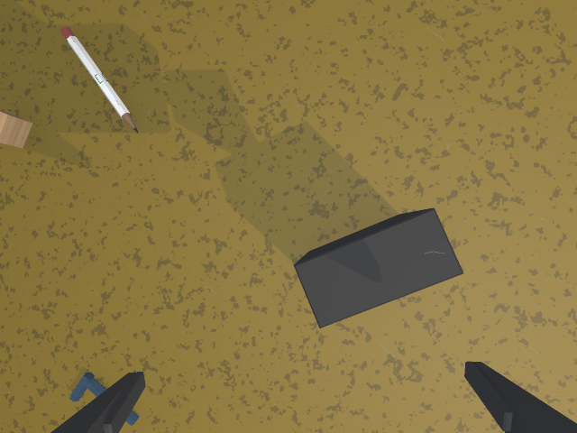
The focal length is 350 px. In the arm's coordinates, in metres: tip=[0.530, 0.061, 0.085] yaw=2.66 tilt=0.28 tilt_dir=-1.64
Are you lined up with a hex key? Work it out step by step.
Hex key: pixel (96, 390)
Spot straight below the gripper: (321, 295)
Error right in the image ≈ -0.165 m
Error up in the image ≈ -0.065 m
Image right, in the arm's axes = (cos(yaw), sin(yaw)) = (cos(2.66), sin(2.66)) = (-0.886, 0.463)
Image up, in the arm's axes = (-sin(yaw), cos(yaw)) = (-0.463, -0.886)
Move = error right · image right + error up · image up = -0.165 · (-0.886, 0.463) + (-0.065) · (-0.463, -0.886) = (0.176, -0.019) m
Goal = tip + move = (0.530, 0.061) + (0.176, -0.019) = (0.706, 0.042) m
Length of the move = √(0.176² + (-0.019)²) = 0.177 m
Lined up (within 0.02 m)? 0.177 ≥ 0.02, so no
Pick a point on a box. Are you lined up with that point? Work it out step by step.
Box: pixel (377, 265)
Spot straight below the gripper: (321, 295)
Error right in the image ≈ 0.029 m
Error up in the image ≈ 0.030 m
Image right, in the arm's axes = (cos(yaw), sin(yaw)) = (cos(2.66), sin(2.66)) = (-0.886, 0.463)
Image up, in the arm's axes = (-sin(yaw), cos(yaw)) = (-0.463, -0.886)
Move = error right · image right + error up · image up = 0.029 · (-0.886, 0.463) + 0.030 · (-0.463, -0.886) = (-0.040, -0.013) m
Goal = tip + move = (0.530, 0.061) + (-0.040, -0.013) = (0.490, 0.048) m
Length of the move = √((-0.040)² + (-0.013)²) = 0.042 m
Lined up (within 0.02 m)? 0.042 ≥ 0.02, so no
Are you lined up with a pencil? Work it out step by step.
Pencil: pixel (97, 76)
Spot straight below the gripper: (321, 295)
Error right in the image ≈ -0.158 m
Error up in the image ≈ 0.164 m
Image right, in the arm's axes = (cos(yaw), sin(yaw)) = (cos(2.66), sin(2.66)) = (-0.886, 0.463)
Image up, in the arm's axes = (-sin(yaw), cos(yaw)) = (-0.463, -0.886)
Move = error right · image right + error up · image up = -0.158 · (-0.886, 0.463) + 0.164 · (-0.463, -0.886) = (0.064, -0.218) m
Goal = tip + move = (0.530, 0.061) + (0.064, -0.218) = (0.594, -0.157) m
Length of the move = √(0.064² + (-0.218)²) = 0.227 m
Lined up (within 0.02 m)? 0.227 ≥ 0.02, so no
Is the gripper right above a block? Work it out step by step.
Block: pixel (13, 129)
Spot straight below the gripper: (321, 295)
Error right in the image ≈ -0.223 m
Error up in the image ≈ 0.128 m
Image right, in the arm's axes = (cos(yaw), sin(yaw)) = (cos(2.66), sin(2.66)) = (-0.886, 0.463)
Image up, in the arm's axes = (-sin(yaw), cos(yaw)) = (-0.463, -0.886)
Move = error right · image right + error up · image up = -0.223 · (-0.886, 0.463) + 0.128 · (-0.463, -0.886) = (0.138, -0.217) m
Goal = tip + move = (0.530, 0.061) + (0.138, -0.217) = (0.668, -0.156) m
Length of the move = √(0.138² + (-0.217)²) = 0.257 m
Lined up (within 0.02 m)? 0.257 ≥ 0.02, so no
